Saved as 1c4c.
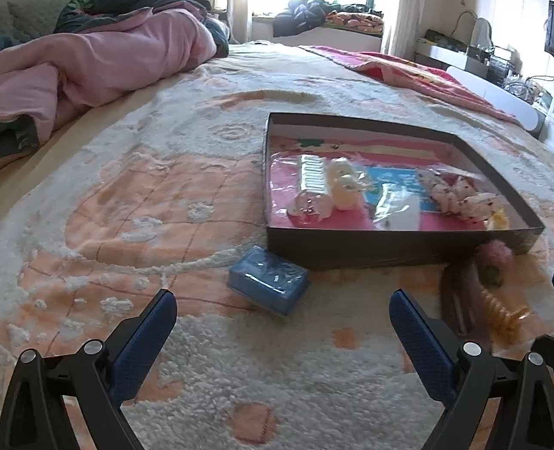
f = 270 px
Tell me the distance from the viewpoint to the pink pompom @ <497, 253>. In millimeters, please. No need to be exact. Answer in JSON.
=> {"result_mm": 157}
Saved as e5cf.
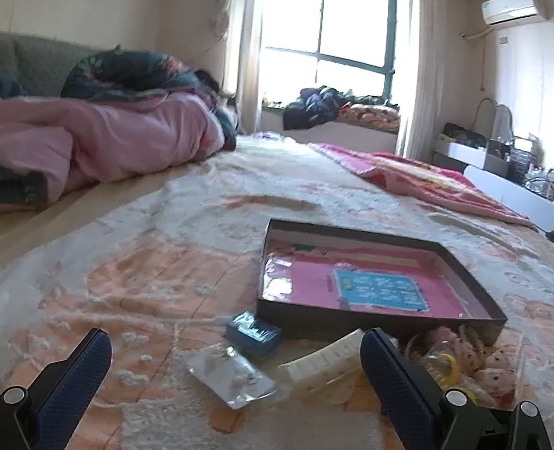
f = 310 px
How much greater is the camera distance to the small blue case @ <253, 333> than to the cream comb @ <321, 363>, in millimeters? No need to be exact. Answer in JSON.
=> {"result_mm": 42}
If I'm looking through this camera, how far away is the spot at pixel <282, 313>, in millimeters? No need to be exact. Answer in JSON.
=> {"result_mm": 267}
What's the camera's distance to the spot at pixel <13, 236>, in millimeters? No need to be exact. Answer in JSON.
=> {"result_mm": 355}
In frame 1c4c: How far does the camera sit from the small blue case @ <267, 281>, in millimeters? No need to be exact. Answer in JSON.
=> {"result_mm": 148}
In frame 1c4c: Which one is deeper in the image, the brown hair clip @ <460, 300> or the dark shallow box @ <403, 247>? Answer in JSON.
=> {"result": "dark shallow box"}
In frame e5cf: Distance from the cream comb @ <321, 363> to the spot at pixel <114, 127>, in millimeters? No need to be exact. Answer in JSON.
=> {"result_mm": 681}
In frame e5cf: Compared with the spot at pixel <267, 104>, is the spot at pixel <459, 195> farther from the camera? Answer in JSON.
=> {"result": false}
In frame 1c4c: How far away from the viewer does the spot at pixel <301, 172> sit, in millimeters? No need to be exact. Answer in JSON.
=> {"result_mm": 215}
